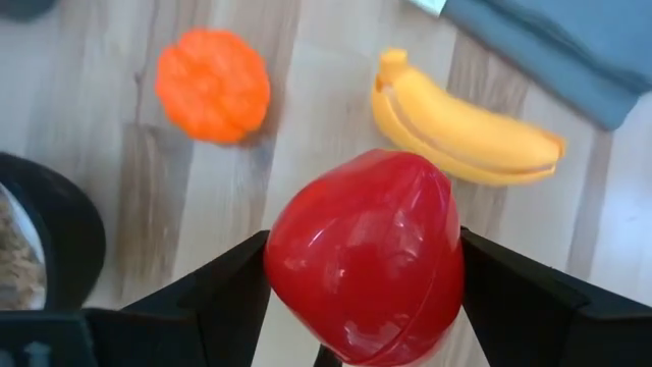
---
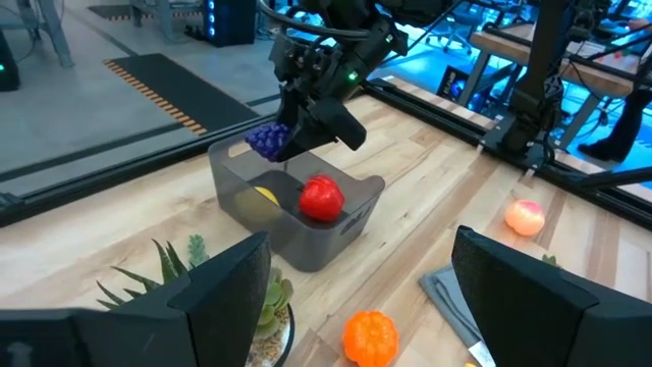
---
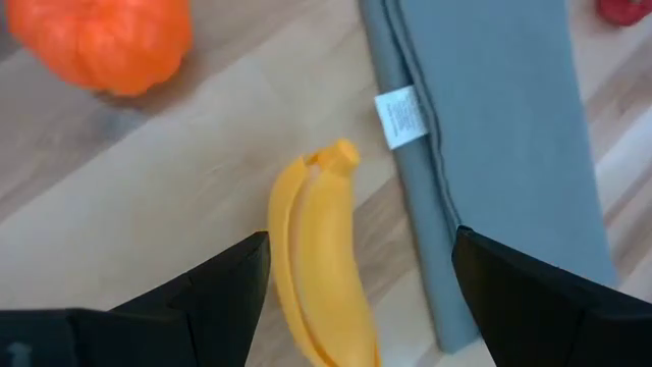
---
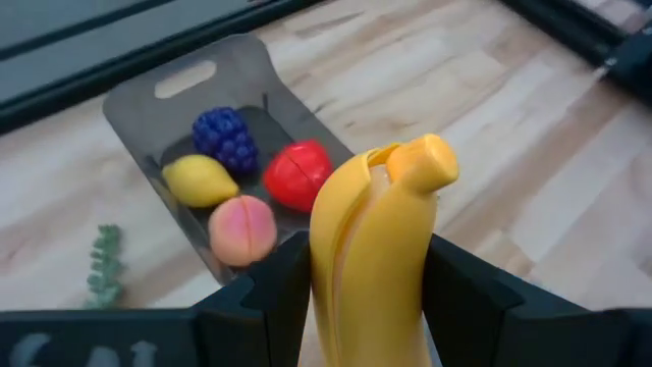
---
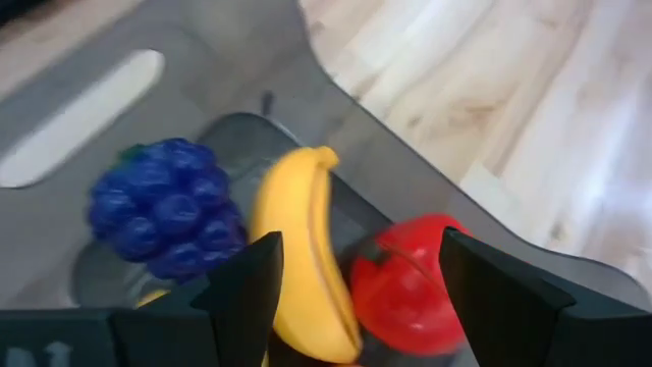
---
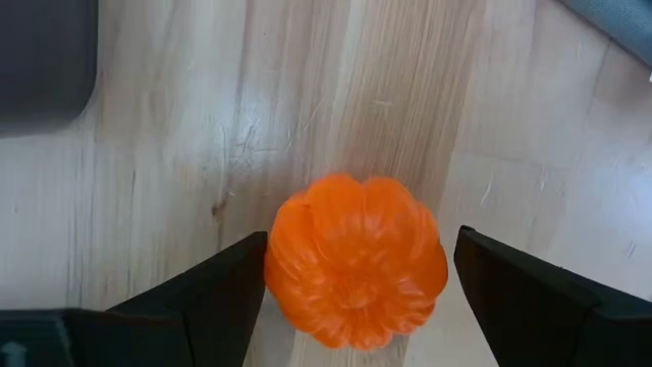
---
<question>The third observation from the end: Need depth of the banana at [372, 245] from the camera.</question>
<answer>That's 8cm.</answer>
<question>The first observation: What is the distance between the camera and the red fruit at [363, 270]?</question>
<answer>Depth: 7cm.</answer>
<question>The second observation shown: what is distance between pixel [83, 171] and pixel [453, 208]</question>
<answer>roughly 195cm</answer>
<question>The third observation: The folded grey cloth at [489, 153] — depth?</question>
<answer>About 18cm.</answer>
